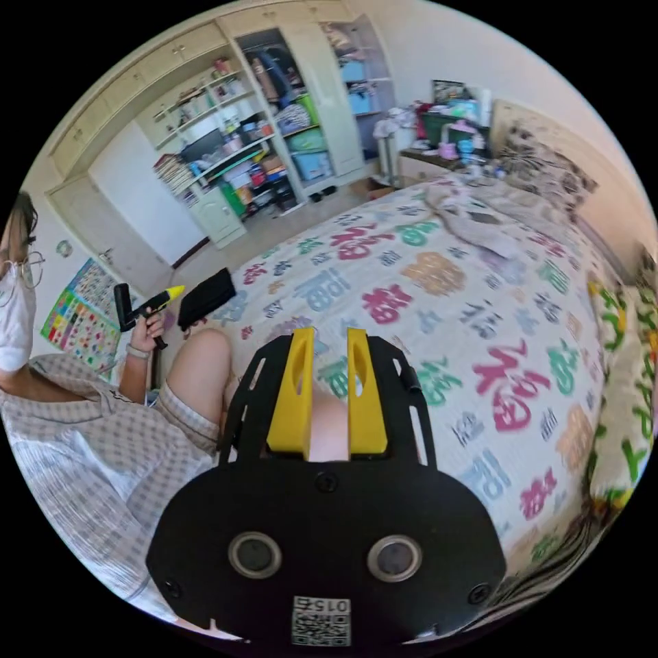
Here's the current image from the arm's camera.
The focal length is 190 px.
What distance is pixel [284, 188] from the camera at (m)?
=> 1.996 m.
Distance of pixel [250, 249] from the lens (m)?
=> 2.053 m.
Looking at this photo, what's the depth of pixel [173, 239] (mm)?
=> 2236 mm.
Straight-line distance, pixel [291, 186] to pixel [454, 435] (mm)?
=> 2815 mm.
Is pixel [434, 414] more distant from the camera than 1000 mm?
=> No.
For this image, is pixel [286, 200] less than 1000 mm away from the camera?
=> No.
